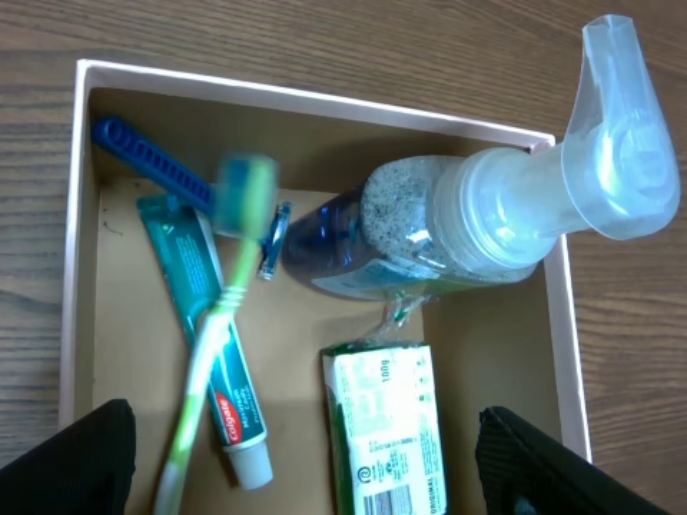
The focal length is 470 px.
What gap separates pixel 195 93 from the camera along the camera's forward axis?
145mm

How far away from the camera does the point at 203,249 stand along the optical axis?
225mm

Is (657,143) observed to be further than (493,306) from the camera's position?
No

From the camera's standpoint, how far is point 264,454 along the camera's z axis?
0.706 feet

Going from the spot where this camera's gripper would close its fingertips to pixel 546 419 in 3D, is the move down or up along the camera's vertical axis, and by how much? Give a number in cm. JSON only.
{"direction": "down", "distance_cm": 3.4}

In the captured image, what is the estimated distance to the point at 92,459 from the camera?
0.243 ft

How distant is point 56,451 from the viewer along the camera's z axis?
67mm

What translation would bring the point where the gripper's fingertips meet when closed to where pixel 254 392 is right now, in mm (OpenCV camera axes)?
(-35, 30, 123)

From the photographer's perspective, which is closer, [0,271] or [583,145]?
[583,145]

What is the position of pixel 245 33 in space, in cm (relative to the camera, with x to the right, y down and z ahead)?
(-5.7, -12.9, 26.3)

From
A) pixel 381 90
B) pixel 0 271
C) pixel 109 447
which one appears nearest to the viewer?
pixel 109 447

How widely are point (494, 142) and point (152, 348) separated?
179 millimetres

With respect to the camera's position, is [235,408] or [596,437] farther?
[596,437]

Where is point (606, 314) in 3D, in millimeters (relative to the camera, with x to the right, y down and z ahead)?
(194, 42, 357)

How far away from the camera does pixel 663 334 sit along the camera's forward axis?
382mm

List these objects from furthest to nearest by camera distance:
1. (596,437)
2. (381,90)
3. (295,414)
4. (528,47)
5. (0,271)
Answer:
1. (528,47)
2. (596,437)
3. (381,90)
4. (295,414)
5. (0,271)

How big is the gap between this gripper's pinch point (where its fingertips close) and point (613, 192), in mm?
93

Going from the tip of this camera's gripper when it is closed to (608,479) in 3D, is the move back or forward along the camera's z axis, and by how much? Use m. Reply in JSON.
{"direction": "back", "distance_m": 0.028}

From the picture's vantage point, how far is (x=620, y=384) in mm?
352

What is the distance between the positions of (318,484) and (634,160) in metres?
0.204

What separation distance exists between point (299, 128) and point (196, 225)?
8.3 cm

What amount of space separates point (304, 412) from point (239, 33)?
21.4 cm

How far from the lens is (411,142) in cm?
19.4

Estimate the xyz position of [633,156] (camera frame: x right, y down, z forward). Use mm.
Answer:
(71, -25, 119)

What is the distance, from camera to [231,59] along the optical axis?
10.11 inches

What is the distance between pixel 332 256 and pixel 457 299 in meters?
0.089

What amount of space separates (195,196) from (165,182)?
0.017 m
